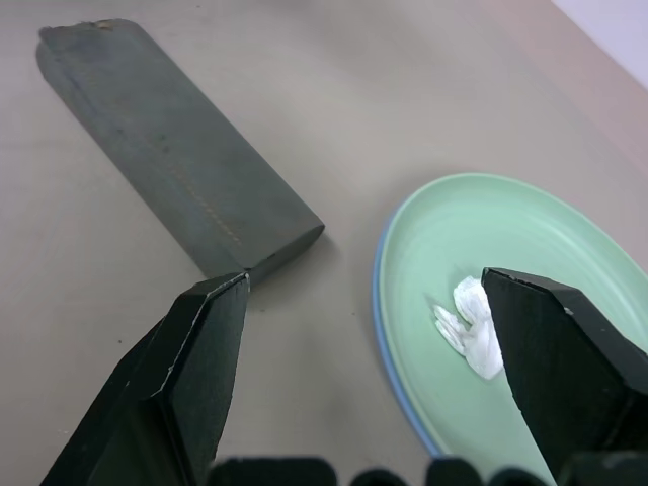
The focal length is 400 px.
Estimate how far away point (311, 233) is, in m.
0.186
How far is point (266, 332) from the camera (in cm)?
18.0
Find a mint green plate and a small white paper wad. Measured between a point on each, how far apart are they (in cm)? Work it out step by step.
Mint green plate: pixel (527, 263), depth ~ 25.8 cm
Small white paper wad: pixel (473, 325), depth ~ 21.4 cm
Gap in the image plane ~ 6.1 cm
Depth gap = 25.8 - 21.4 = 4.4 cm
Straight-line distance = sqrt(gap in the image plane**2 + depth gap**2) = sqrt(6.1**2 + 4.4**2) = 7.5 cm
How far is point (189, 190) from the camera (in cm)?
17.0
